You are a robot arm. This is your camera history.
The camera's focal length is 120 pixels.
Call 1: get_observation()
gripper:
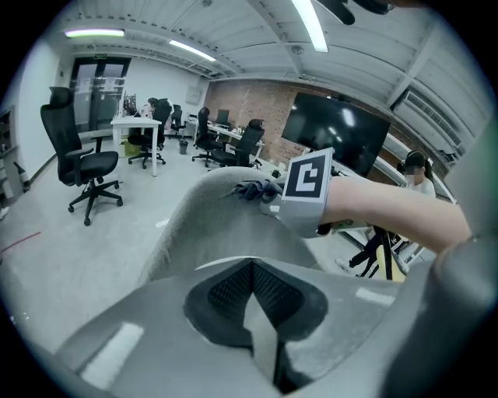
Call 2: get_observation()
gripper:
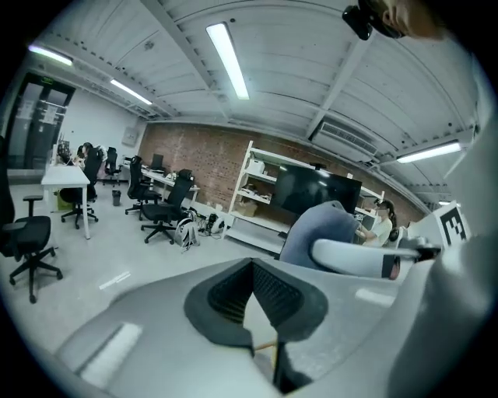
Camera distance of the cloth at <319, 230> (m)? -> approx. 0.10 m
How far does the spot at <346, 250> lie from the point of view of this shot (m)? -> approx. 0.08 m
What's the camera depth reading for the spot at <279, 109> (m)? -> approx. 1.90 m
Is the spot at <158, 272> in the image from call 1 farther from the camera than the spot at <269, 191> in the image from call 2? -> no
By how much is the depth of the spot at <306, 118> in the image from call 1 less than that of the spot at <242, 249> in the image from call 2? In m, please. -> 0.77 m
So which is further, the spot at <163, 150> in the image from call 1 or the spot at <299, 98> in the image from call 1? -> the spot at <163, 150> in the image from call 1
